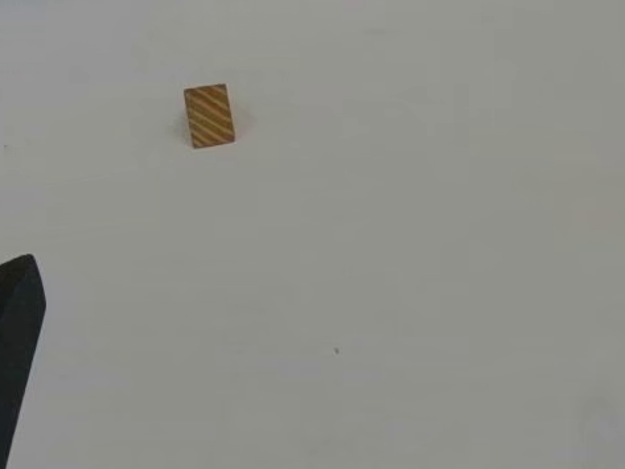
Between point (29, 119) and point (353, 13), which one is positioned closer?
point (29, 119)

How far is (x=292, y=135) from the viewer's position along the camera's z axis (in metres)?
0.499

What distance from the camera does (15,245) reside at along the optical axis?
44.3 cm

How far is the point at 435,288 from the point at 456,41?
0.228 metres

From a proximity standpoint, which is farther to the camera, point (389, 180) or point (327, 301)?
point (389, 180)

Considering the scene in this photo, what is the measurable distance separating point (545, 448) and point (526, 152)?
195 mm

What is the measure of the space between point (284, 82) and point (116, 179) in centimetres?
12.8

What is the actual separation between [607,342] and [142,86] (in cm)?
33.1

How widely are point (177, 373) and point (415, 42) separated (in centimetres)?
29.8

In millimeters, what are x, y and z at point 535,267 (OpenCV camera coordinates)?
(105, 16, 403)

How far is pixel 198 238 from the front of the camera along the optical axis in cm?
43.7

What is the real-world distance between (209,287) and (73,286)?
0.068m

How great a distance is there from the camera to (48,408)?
0.359 metres

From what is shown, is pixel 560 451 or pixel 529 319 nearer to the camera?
pixel 560 451

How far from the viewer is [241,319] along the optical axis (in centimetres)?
39.2

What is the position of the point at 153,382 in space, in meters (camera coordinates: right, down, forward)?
(-0.069, 0.065, 0.366)

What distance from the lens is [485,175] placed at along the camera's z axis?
0.459m

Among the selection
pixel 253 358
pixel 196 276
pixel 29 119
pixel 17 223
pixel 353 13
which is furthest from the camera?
pixel 353 13

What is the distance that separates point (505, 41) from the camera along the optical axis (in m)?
0.562

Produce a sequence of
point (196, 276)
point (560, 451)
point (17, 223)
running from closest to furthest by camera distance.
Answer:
1. point (560, 451)
2. point (196, 276)
3. point (17, 223)

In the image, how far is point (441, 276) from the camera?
40.3 centimetres

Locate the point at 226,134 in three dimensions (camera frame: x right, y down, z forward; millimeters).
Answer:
(-49, -57, 498)

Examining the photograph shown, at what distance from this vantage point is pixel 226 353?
0.376 meters
